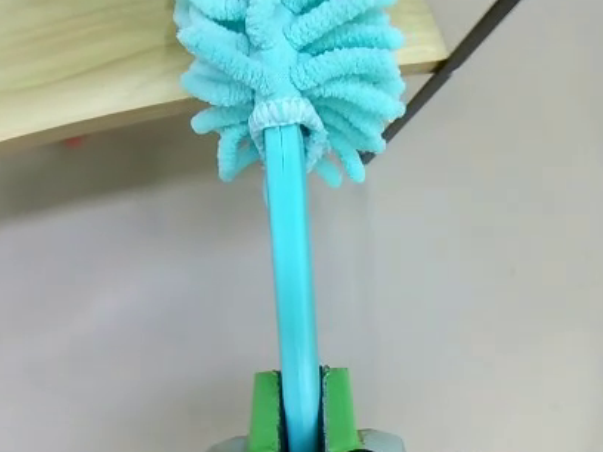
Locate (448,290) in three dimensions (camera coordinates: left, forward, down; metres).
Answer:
(-0.108, 0.382, 0.046)

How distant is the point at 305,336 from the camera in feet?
0.424

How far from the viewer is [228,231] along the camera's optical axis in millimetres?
362

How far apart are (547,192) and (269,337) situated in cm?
25.6

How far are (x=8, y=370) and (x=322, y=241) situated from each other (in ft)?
0.772

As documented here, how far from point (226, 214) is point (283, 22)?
0.783ft

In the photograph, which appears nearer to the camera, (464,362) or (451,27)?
(464,362)

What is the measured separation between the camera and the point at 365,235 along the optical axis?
379 mm

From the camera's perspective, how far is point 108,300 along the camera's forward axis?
0.338 metres

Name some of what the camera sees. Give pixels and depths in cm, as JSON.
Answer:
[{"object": "teal fluffy duster", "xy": [287, 16], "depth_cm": 13.5}]

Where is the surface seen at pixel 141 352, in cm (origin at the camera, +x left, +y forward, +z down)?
(10.5, 33.5, 8.3)

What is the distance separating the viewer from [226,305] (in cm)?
35.1

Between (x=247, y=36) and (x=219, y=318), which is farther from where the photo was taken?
(x=219, y=318)

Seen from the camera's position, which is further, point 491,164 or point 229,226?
point 491,164

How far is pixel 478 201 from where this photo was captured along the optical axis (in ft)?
1.315

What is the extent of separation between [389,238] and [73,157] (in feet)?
0.761

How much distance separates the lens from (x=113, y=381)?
32.8 centimetres

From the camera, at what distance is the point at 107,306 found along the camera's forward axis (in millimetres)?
337
